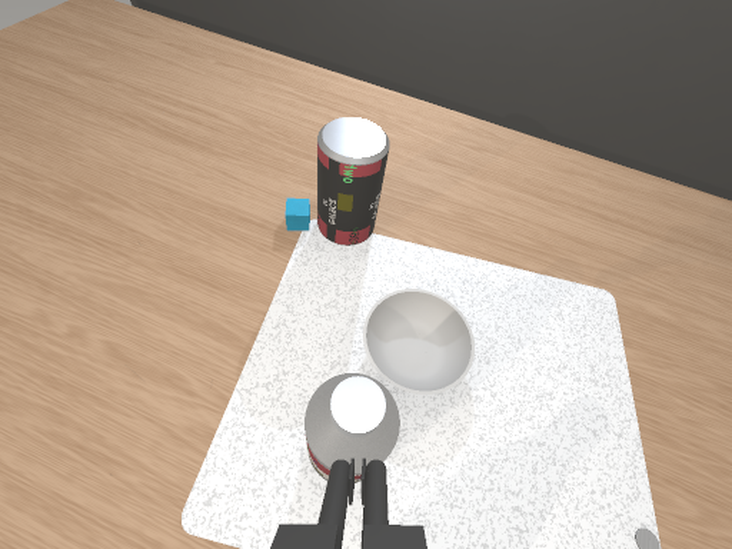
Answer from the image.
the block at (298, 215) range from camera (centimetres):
40
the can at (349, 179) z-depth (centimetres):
33
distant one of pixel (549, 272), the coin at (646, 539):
pixel (549, 272)
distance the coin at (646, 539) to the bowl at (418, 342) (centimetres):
23
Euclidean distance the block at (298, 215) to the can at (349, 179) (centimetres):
9
